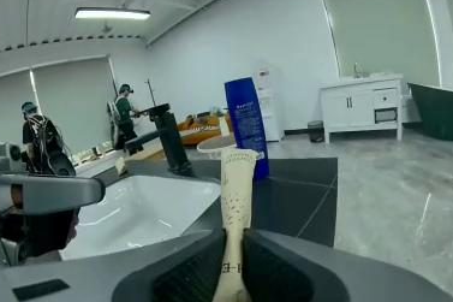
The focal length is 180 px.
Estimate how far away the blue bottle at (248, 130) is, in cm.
31.7
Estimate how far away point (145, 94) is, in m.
4.159
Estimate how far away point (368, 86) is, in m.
1.817
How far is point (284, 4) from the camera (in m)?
2.378
